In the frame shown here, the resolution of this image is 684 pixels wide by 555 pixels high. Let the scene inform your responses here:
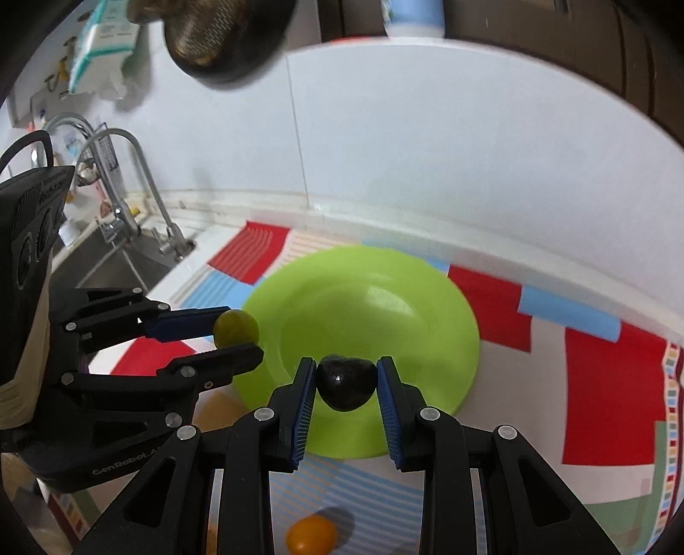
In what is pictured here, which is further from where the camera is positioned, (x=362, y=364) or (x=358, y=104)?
(x=358, y=104)

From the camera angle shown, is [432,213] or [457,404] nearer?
[457,404]

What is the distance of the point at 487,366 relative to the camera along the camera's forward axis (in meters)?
0.203

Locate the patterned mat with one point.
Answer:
(607, 384)

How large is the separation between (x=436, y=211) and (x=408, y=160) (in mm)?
62

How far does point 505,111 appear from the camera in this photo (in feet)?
0.498

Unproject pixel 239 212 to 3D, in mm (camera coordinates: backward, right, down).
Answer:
(-372, -166, -127)

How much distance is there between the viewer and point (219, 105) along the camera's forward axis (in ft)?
0.839

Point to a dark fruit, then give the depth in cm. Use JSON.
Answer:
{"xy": [346, 382], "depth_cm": 10.6}

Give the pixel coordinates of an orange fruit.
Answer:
(311, 534)

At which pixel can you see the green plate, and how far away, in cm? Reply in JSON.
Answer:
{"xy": [428, 299], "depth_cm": 24.3}

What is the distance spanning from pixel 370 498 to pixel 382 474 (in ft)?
0.065

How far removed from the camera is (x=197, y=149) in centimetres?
33.0

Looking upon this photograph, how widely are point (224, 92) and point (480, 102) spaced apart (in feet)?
0.983

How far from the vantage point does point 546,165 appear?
16.4 cm

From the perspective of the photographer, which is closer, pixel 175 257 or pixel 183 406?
pixel 183 406

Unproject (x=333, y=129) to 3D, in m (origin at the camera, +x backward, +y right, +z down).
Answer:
(-0.236, -0.013, -0.172)

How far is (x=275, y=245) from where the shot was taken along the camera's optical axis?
0.332 m

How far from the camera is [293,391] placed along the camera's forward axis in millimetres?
88

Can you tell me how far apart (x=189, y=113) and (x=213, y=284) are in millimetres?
278

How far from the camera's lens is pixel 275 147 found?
0.280 meters
